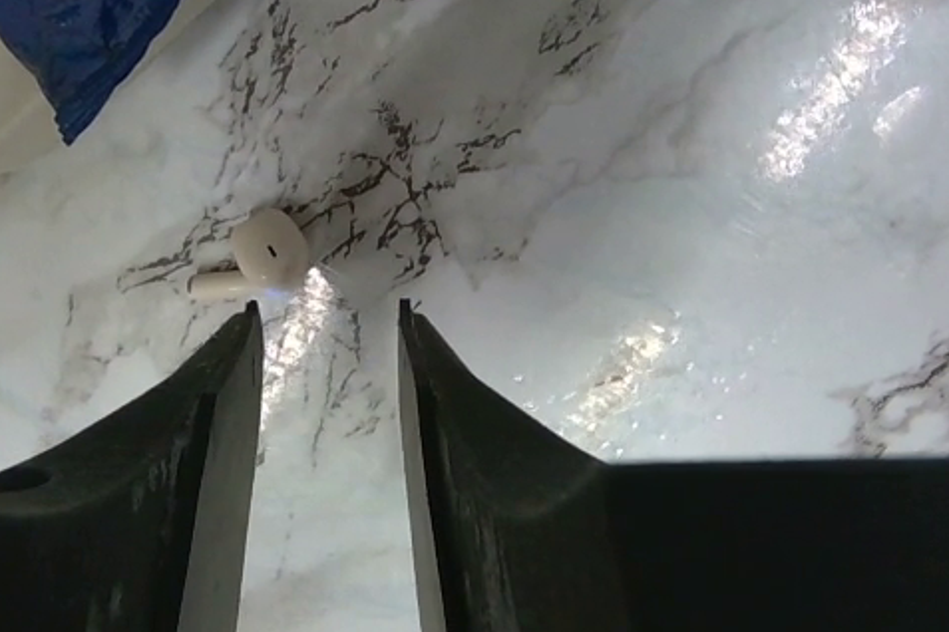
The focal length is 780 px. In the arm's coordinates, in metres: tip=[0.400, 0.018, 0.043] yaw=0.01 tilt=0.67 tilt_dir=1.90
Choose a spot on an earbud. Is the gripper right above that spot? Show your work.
Earbud: pixel (269, 247)
Where the gripper would land: (363, 292)
Offset right in the picture: about -0.017 m
Offset up in the picture: about 0.013 m
Picture right, in the arm's axes = (cos(yaw), sin(yaw)) = (cos(0.01), sin(0.01)) = (1.000, 0.010)
Picture up, in the arm's axes = (-sin(yaw), cos(yaw)) = (-0.010, 1.000)
Move = offset right * picture right + offset up * picture up = -0.017 * (1.000, 0.010) + 0.013 * (-0.010, 1.000) = (-0.017, 0.013) m
New position = tip + move = (0.400, 0.018) + (-0.017, 0.013) = (0.383, 0.031) m
Length of the move = sqrt((-0.017)^2 + 0.013^2) = 0.021 m
Lined up (within 0.02 m)? 0.021 >= 0.02, so no
